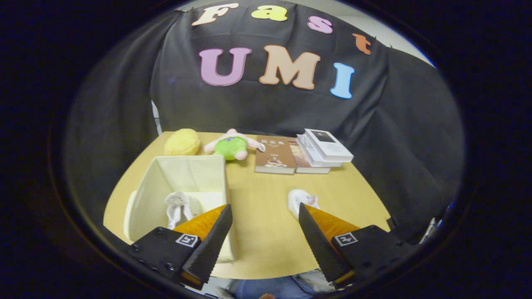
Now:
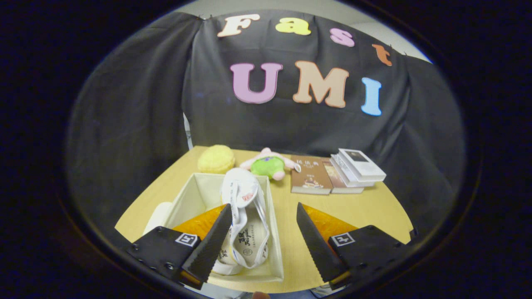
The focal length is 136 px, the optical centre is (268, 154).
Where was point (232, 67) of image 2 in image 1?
[201, 53]
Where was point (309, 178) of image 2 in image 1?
[272, 158]
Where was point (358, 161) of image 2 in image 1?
[324, 141]
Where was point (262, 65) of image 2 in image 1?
[230, 50]
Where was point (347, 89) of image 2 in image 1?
[317, 72]
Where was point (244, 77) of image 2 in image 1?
[212, 62]
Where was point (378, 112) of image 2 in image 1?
[348, 95]
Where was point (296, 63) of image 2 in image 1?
[266, 47]
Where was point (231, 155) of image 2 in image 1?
[195, 138]
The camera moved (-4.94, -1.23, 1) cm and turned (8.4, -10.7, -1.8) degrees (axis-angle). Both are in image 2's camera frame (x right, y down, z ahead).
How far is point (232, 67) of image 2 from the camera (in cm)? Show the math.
Same point in image 1: (201, 53)
Lens distortion: too large to triangulate
Depth ≈ 64.2 cm
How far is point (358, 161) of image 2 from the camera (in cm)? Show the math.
Same point in image 1: (324, 141)
Lens distortion: too large to triangulate
Depth ≈ 55.5 cm
